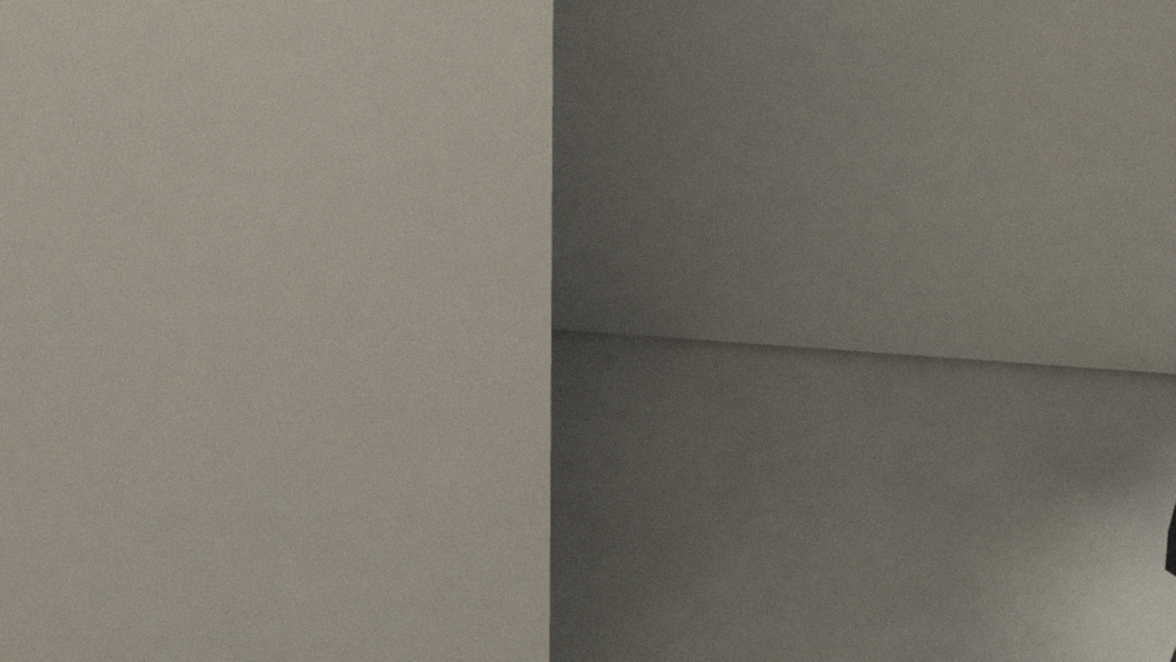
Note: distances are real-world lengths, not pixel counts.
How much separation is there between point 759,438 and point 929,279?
0.339 ft

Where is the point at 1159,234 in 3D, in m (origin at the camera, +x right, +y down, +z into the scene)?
(0.249, -0.042, 1.614)

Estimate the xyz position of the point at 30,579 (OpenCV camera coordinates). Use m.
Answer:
(-0.194, 0.087, 1.290)

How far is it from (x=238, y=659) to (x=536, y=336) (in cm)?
19.6

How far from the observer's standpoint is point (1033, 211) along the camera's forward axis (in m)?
1.611

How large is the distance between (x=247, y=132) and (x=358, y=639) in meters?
0.251

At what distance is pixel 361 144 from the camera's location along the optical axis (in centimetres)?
114.6

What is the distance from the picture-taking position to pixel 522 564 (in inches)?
51.04

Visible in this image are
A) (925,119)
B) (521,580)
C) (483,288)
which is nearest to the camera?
(483,288)

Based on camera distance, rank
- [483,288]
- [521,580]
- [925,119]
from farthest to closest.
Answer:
[925,119], [521,580], [483,288]

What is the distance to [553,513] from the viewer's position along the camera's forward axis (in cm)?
161.9

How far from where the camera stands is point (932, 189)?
1.606 metres

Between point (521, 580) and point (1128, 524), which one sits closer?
point (521, 580)

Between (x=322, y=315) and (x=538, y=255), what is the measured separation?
0.075m

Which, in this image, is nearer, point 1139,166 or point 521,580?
point 521,580

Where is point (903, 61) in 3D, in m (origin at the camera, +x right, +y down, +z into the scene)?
(0.133, -0.113, 1.554)

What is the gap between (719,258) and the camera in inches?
64.91

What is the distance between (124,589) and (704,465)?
405mm

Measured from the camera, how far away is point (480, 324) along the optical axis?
1.207 meters

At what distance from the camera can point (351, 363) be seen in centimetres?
121.8

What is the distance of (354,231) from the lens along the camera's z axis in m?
1.173

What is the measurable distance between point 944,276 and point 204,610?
1.522ft
